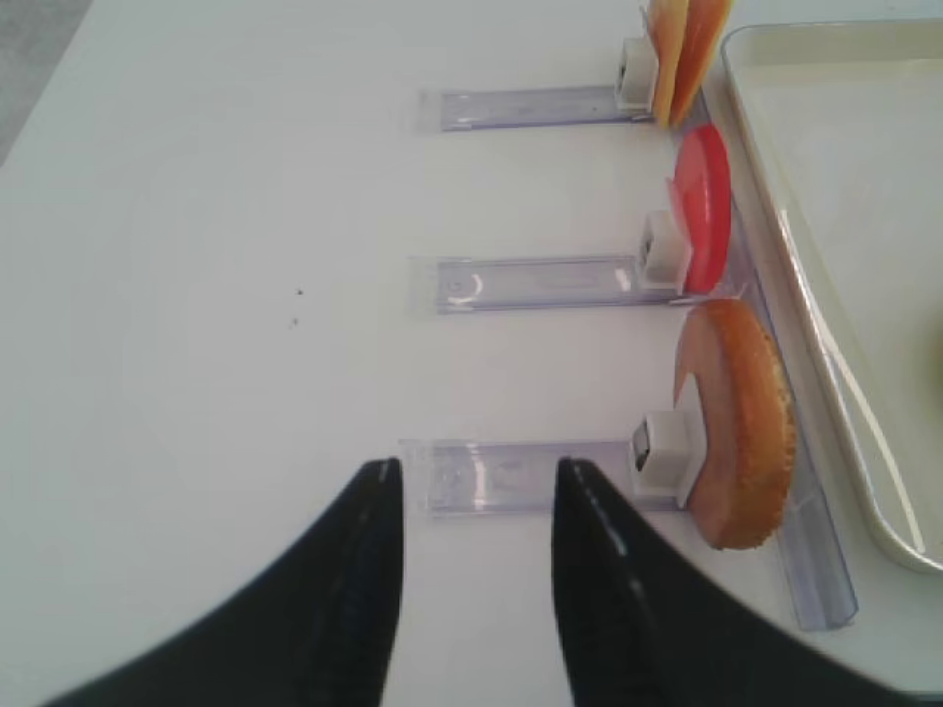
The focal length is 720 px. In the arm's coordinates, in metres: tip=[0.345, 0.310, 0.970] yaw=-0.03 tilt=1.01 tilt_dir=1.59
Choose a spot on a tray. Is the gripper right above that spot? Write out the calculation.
Tray: at (840, 102)
Spot straight below the gripper: (519, 685)
Error right in the picture ≈ 0.208 m
Error up in the picture ≈ 0.310 m
Picture right, in the arm's axes = (cos(yaw), sin(yaw)) = (cos(-0.03), sin(-0.03)) = (1.000, -0.030)
Picture up, in the arm's axes = (-sin(yaw), cos(yaw)) = (0.030, 1.000)
Move = error right × picture right + error up × picture up = 0.208 × (1.000, -0.030) + 0.310 × (0.030, 1.000) = (0.217, 0.304) m
Target = tip + move = (0.345, 0.310) + (0.217, 0.304) = (0.562, 0.614) m
Distance to move = √(0.217² + 0.304²) = 0.374 m
Lined up (within 0.02 m)? 0.374 ≥ 0.02, so no
